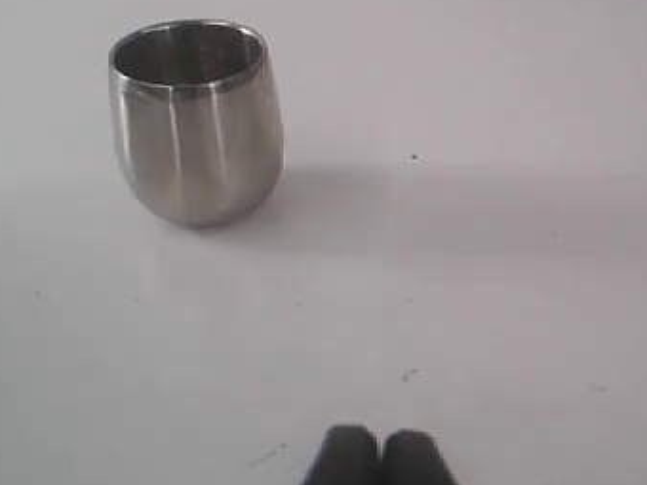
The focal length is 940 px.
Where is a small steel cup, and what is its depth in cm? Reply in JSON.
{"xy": [195, 90], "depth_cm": 38.6}
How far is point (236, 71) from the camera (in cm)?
44.1
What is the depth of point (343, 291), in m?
0.398
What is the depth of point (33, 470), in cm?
32.4
